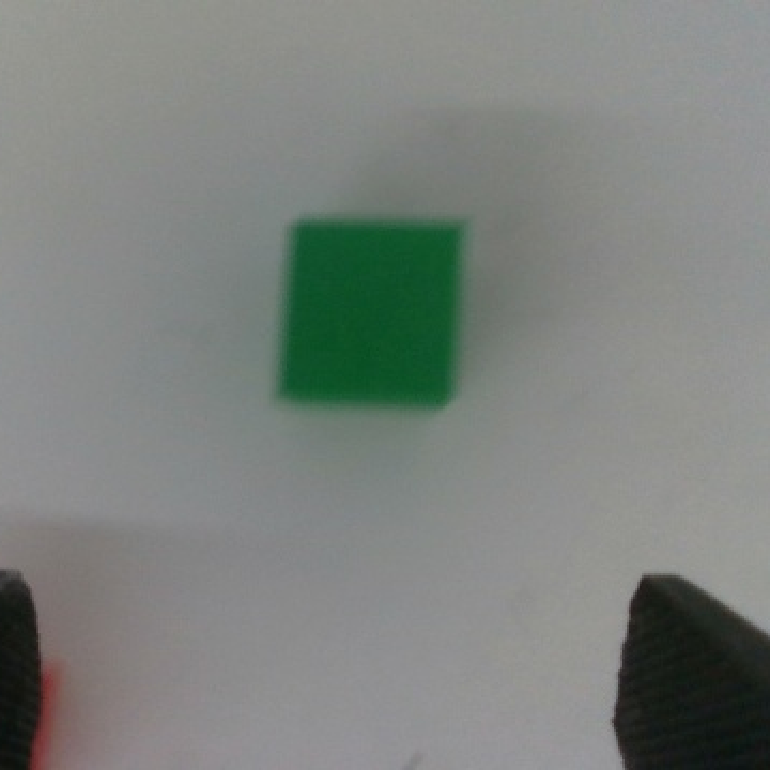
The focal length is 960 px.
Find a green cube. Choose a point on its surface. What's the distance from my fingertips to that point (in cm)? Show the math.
Where the fingertips would meet: at (321, 651), depth ≈ 11.9 cm
Green cube: at (368, 353), depth ≈ 26.8 cm
Ahead = object depth - fingertip depth = 26.8 - 11.9 = 14.9 cm
Right of the fingertips ≈ 2.2 cm
Down from the fingertips ≈ -4.2 cm
Total distance = √(ahead² + right² + down²) = √(14.9² + 2.2² + (-4.2)²) = 15.6 cm
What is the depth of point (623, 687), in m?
0.118
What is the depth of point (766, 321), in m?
0.309
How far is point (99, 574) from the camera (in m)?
0.323
